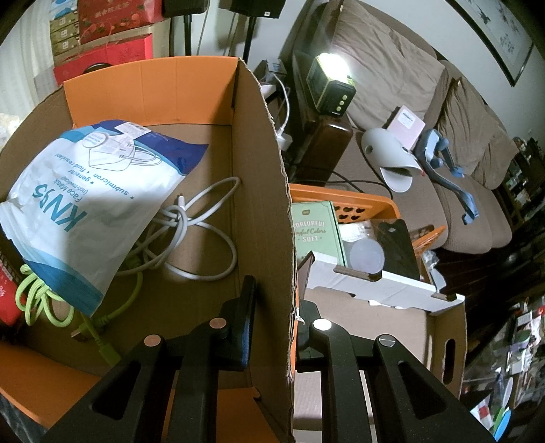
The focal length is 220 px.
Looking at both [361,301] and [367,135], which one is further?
[367,135]

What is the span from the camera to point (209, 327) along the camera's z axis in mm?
72

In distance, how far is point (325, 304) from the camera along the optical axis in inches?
8.73

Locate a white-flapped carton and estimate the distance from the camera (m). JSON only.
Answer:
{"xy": [378, 292], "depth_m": 0.212}

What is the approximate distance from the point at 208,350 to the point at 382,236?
0.320m

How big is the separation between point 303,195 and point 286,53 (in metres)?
0.875

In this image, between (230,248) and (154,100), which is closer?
(230,248)

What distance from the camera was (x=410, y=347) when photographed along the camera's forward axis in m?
0.205

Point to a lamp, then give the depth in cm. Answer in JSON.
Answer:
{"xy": [329, 82], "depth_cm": 30.9}

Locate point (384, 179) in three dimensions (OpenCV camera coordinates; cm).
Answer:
(32.2, -12.2, 55.3)

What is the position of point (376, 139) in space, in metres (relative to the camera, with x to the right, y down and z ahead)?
(0.317, -0.250, 0.567)

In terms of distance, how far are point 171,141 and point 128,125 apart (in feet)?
0.202

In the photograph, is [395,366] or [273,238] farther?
[273,238]

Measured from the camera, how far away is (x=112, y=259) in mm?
106

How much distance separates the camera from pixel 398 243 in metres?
0.296

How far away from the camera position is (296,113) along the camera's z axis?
45.9 centimetres

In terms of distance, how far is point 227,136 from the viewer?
0.238m

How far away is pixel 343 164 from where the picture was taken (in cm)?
54.4

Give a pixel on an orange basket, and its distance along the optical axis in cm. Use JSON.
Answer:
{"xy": [361, 204], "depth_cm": 34.0}

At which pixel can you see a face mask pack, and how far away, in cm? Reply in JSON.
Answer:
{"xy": [88, 201], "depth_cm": 11.7}

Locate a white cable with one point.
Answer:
(180, 225)

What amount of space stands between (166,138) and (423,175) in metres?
0.873

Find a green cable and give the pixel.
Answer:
[39, 295]
